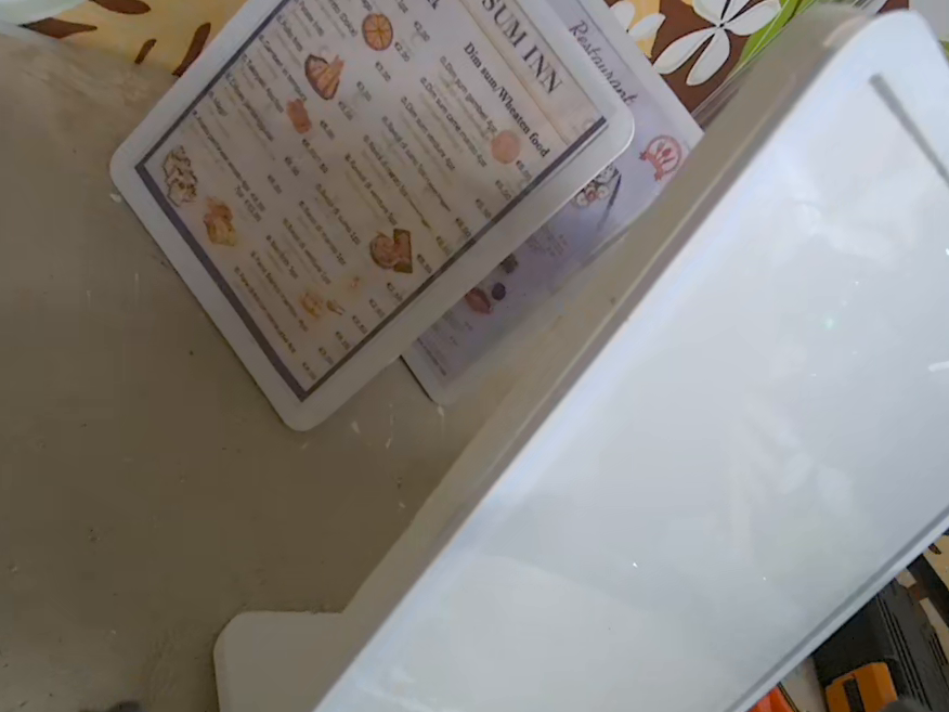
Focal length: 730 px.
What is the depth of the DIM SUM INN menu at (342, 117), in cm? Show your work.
Actual span ≈ 16.8 cm
Edges: (243, 8), (486, 275)
Span in pixels = √((486 − 243)² + (275 − 8)²) = 361 px
Depth = focal length × actual span ÷ span in pixels = 730 × 16.8 ÷ 361 = 34.0 cm
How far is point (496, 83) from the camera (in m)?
0.327
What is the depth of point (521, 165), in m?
0.328
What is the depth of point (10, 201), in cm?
33.1
